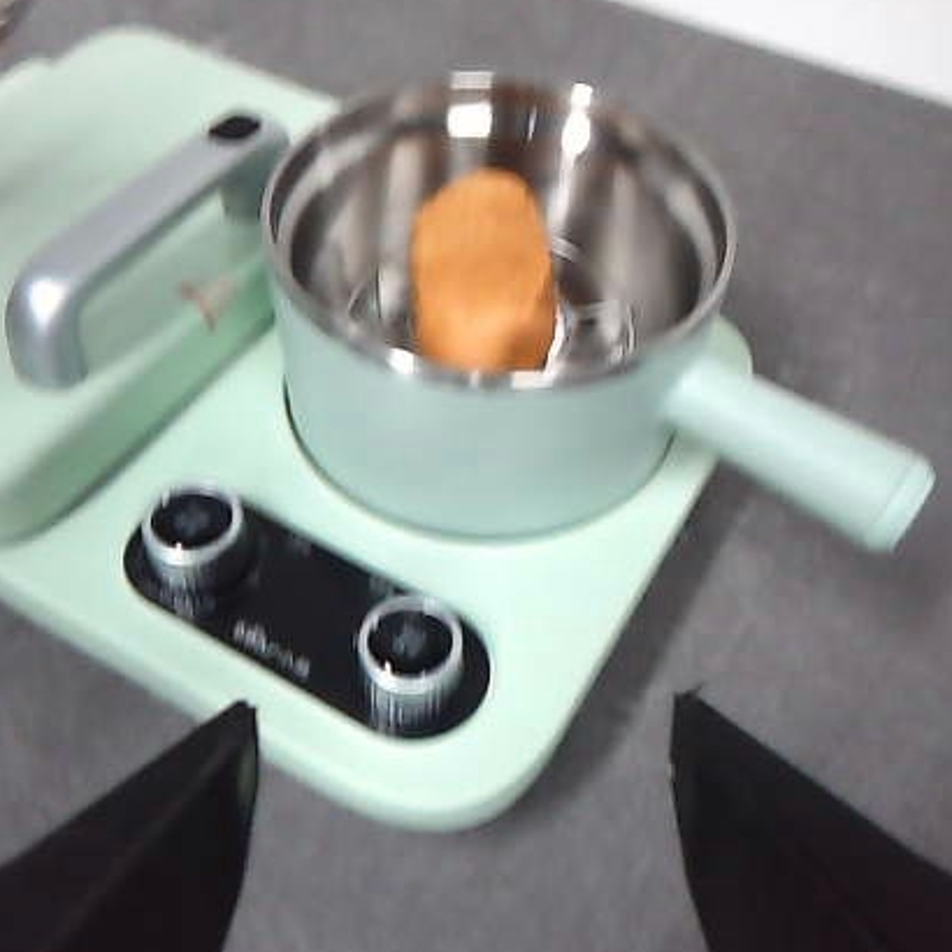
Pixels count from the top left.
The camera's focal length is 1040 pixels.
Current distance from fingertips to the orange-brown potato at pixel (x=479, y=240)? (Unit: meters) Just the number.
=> 0.245
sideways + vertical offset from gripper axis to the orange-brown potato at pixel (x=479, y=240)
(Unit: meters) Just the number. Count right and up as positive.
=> (0.006, 0.022)
